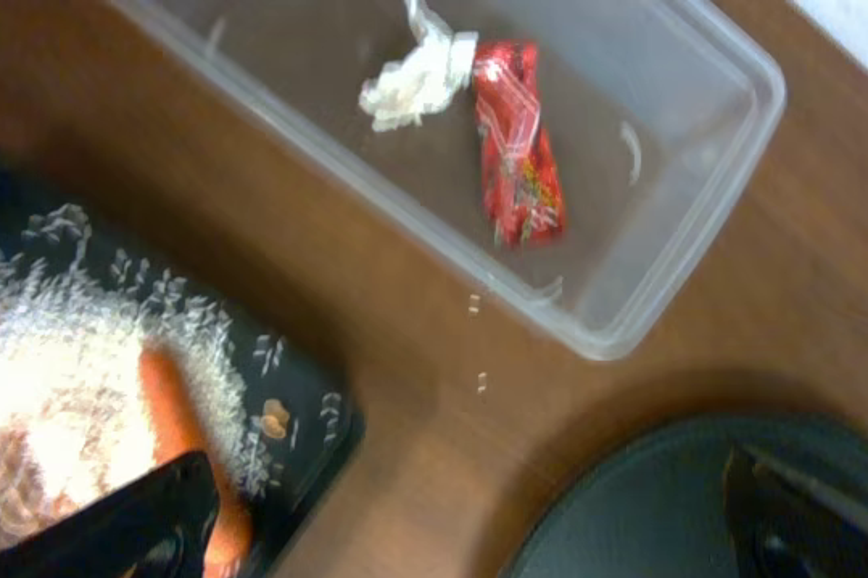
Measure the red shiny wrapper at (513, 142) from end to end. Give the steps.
Real span ≈ 13.4 cm
Edge pixels: (497, 42), (530, 242)
Span in the image = √((530 − 497)² + (242 − 42)²) = 203 px
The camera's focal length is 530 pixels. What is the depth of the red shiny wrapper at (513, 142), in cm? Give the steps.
Depth = focal length × real span ÷ span in the image = 530 × 13.4 ÷ 203 = 35.0 cm
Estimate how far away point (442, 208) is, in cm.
33.6
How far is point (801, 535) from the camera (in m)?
0.074
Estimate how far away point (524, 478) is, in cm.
33.1
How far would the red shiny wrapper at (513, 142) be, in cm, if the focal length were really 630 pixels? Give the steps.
Depth = focal length × real span ÷ span in the image = 630 × 13.4 ÷ 203 = 41.6 cm
